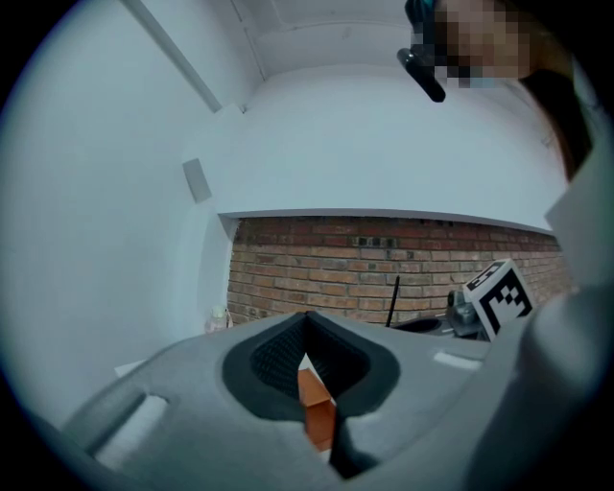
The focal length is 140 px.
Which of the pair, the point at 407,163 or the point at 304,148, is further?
the point at 304,148

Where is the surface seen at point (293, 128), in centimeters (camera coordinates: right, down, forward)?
(-8.2, -68.1, 72.4)

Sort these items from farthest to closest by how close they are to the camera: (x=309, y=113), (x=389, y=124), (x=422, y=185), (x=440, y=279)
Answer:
1. (x=309, y=113)
2. (x=389, y=124)
3. (x=440, y=279)
4. (x=422, y=185)

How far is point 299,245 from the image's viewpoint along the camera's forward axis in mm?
741

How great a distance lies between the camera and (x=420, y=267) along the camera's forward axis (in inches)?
23.44

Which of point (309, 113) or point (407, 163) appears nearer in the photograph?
point (407, 163)

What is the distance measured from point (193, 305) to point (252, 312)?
30.9 centimetres

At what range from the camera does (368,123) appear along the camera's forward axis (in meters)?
0.63

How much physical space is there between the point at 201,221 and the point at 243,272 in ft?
1.18

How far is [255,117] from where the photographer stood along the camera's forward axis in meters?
0.83

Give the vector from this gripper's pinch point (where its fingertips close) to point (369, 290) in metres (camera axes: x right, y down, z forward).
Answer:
(0.284, 0.162, 0.516)

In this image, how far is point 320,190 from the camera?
0.61 metres

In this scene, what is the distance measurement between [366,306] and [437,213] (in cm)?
53.0

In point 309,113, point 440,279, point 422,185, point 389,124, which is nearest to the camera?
point 422,185

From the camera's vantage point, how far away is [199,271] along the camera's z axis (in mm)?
609

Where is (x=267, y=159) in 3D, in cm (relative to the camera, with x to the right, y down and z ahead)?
(-21.5, -45.7, 70.8)

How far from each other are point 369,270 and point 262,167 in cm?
75.9

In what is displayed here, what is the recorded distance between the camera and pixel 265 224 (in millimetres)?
808

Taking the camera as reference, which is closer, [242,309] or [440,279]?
[440,279]

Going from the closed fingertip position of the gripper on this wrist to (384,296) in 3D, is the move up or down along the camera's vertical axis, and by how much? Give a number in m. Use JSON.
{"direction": "down", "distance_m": 0.194}

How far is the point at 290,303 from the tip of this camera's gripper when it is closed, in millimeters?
634

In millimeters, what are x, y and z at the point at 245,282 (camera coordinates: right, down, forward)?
(-346, 217, 761)

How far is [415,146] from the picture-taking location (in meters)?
0.56

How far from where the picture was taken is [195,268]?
0.61m

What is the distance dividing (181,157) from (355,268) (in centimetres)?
106.2

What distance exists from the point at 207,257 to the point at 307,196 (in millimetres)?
586

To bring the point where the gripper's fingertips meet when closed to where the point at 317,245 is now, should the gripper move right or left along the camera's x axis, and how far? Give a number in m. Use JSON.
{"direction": "right", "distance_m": 0.043}
